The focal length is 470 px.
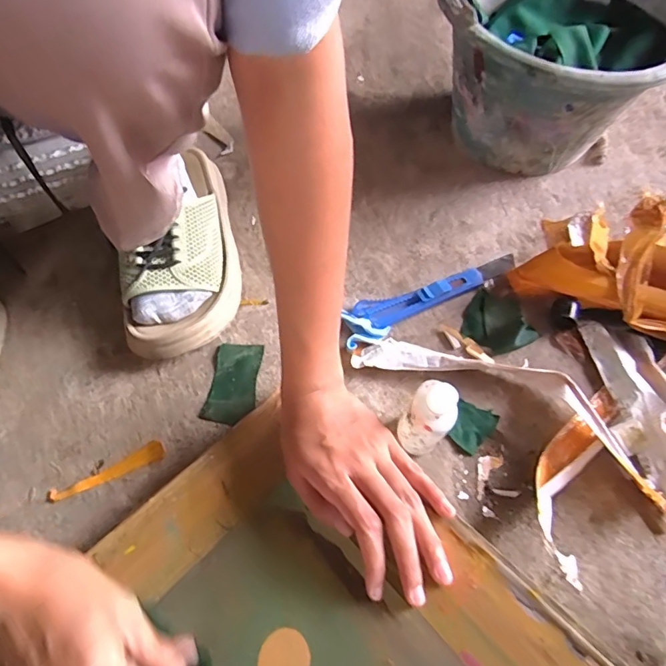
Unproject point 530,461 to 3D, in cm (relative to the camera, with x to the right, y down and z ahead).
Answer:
(16.9, 11.0, 40.5)

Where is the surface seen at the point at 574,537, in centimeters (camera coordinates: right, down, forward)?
(19.3, 16.3, 37.7)

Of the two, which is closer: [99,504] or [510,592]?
[510,592]

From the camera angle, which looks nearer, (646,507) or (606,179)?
(646,507)

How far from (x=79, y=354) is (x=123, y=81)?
340 millimetres

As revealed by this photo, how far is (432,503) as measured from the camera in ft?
0.975

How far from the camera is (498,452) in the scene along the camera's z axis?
16.28 inches

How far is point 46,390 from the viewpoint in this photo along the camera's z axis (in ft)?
1.404

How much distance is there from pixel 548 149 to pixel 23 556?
0.557 m

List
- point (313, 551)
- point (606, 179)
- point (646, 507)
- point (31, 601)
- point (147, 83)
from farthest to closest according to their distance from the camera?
point (606, 179) > point (646, 507) > point (313, 551) > point (31, 601) > point (147, 83)

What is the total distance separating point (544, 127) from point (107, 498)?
0.528 metres

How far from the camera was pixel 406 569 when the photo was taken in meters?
0.271

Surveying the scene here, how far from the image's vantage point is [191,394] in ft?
1.392

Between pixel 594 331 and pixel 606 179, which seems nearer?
pixel 594 331

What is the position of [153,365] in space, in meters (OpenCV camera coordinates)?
(-0.165, 0.030, 0.433)

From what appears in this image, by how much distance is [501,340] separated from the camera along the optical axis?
1.458 feet

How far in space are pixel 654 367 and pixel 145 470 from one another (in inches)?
17.77

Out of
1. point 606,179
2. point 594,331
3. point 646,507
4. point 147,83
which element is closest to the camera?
point 147,83

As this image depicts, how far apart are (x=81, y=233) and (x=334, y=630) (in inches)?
17.72

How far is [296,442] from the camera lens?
0.325 meters

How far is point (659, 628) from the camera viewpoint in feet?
1.142

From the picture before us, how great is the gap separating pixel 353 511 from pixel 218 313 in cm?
22.6

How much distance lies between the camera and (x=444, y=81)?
61.9 cm
